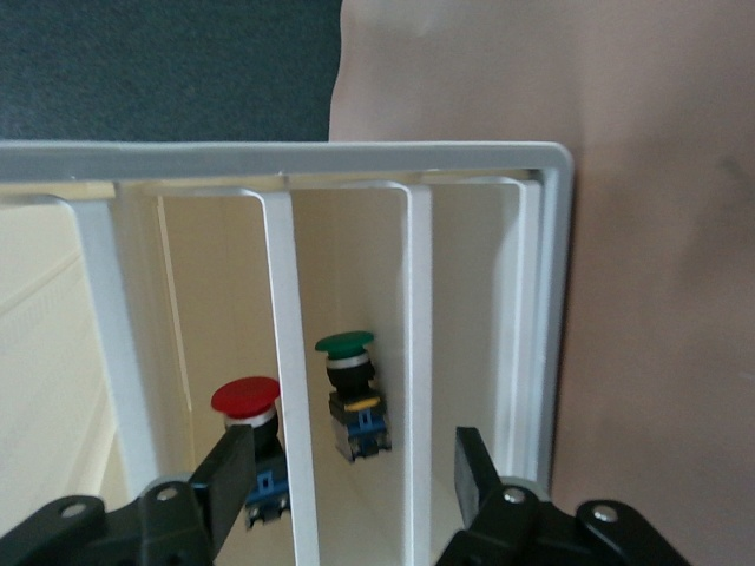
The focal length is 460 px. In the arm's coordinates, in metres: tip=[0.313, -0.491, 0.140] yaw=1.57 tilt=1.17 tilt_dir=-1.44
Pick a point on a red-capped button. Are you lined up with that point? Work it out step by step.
Red-capped button: pixel (247, 399)
Spot straight below the gripper: (635, 386)
Gap right in the picture ~ -0.122 m
Gap up in the picture ~ -0.024 m
Picture right, in the arm's axes = (cos(yaw), sin(yaw)) = (cos(1.57), sin(1.57)) = (0.001, 1.000)
Picture up, in the arm's axes = (-sin(yaw), cos(yaw)) = (-1.000, 0.001)
Move = gap right * picture right + gap up * picture up = -0.122 * (0.001, 1.000) + (-0.024) * (-1.000, 0.001) = (0.024, -0.122) m
Target = tip + move = (0.313, -0.491) + (0.024, -0.122) = (0.337, -0.613) m
Distance to move = sqrt(0.024**2 + (-0.122)**2) = 0.124 m
Lined up (within 0.02 m)? 0.124 >= 0.02, so no
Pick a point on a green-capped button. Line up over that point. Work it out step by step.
Green-capped button: pixel (349, 389)
Spot straight below the gripper: (635, 386)
Gap right in the picture ~ -0.117 m
Gap up in the picture ~ -0.028 m
Picture right, in the arm's axes = (cos(yaw), sin(yaw)) = (cos(1.57), sin(1.57)) = (0.001, 1.000)
Picture up, in the arm's axes = (-sin(yaw), cos(yaw)) = (-1.000, 0.001)
Move = gap right * picture right + gap up * picture up = -0.117 * (0.001, 1.000) + (-0.028) * (-1.000, 0.001) = (0.028, -0.117) m
Target = tip + move = (0.313, -0.491) + (0.028, -0.117) = (0.341, -0.608) m
Distance to move = sqrt(0.028**2 + (-0.117)**2) = 0.120 m
Lined up to begin with (within 0.02 m)? 0.120 >= 0.02, so no
